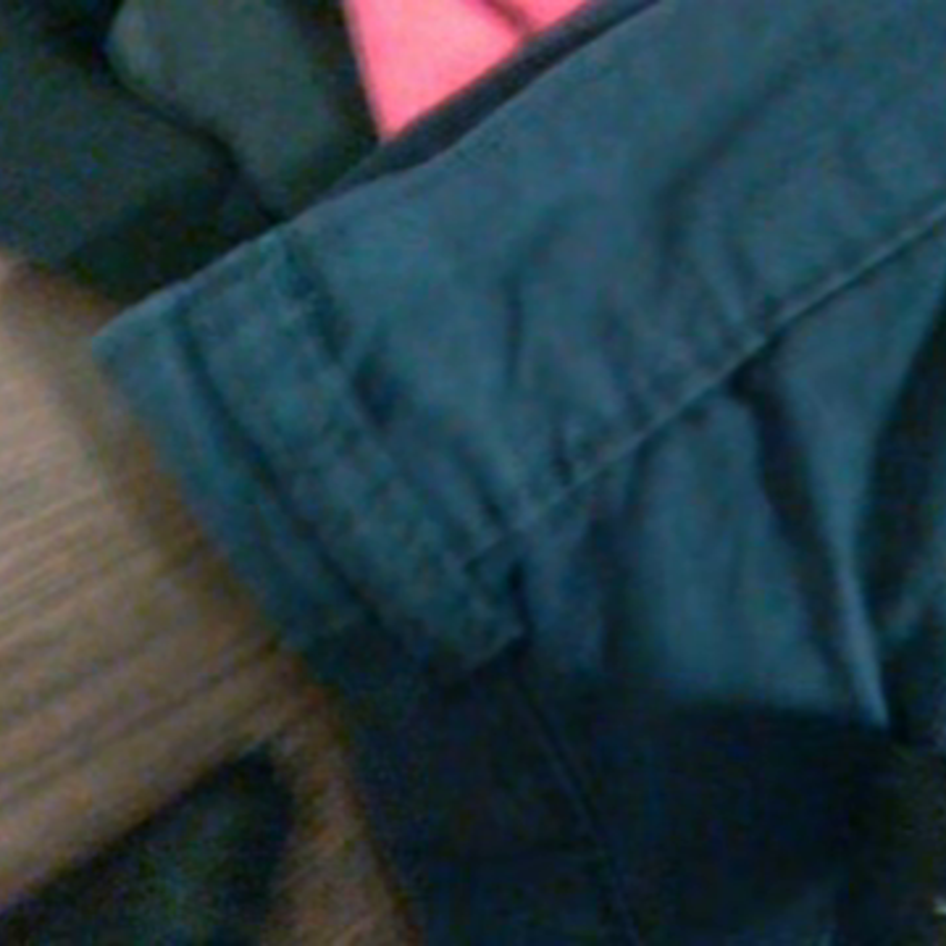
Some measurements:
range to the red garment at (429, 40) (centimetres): 11
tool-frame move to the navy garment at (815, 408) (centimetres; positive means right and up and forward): 2, 4, 2
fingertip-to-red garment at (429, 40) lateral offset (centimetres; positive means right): -2
